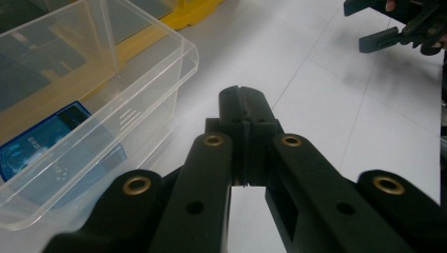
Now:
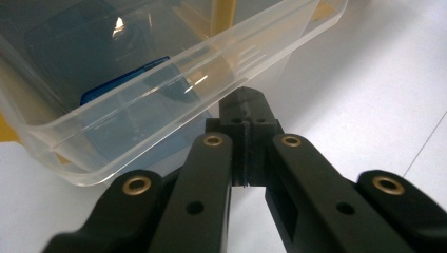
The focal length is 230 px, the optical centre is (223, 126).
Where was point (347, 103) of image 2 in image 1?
[214, 90]
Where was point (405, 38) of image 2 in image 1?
[262, 34]
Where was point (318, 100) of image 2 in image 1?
[191, 91]
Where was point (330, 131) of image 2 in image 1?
[200, 113]
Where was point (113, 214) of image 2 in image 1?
on the gripper
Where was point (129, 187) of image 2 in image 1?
on the gripper
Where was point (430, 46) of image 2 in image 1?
[280, 39]
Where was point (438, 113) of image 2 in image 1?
[282, 88]
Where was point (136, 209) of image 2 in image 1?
on the gripper
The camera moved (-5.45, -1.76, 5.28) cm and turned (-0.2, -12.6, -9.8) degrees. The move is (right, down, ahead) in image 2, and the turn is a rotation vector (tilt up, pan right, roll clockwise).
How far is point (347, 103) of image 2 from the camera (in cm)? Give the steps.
Match in image 1: (214, 90)
Lens distortion: small
Without the rotation = (214, 90) rotated by (0.2, 12.6, 9.8) degrees = (271, 92)
Disparity in x = 271 − 347 = -76 px
Pixels from centre = 271 − 223 = 48 px
Depth = (focal length × move right − pixels from centre × move ahead) ÷ disparity = (230 × (-5.45) − 48 × 5.28) ÷ (-76) = (-1253.5 − 253.44) ÷ (-76) = -1506.94 ÷ (-76) = 19.8 cm
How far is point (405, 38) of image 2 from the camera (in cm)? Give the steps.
Match in image 1: (262, 34)
Lens distortion: small
Without the rotation = (262, 34) rotated by (0.2, 12.6, 9.8) degrees = (334, 39)
Disparity in x = 334 − 405 = -71 px
Pixels from centre = 334 − 223 = 111 px
Depth = (focal length × move right − pixels from centre × move ahead) ÷ disparity = (230 × (-5.45) − 111 × 5.28) ÷ (-71) = (-1253.5 − 586.08) ÷ (-71) = -1839.58 ÷ (-71) = 25.9 cm
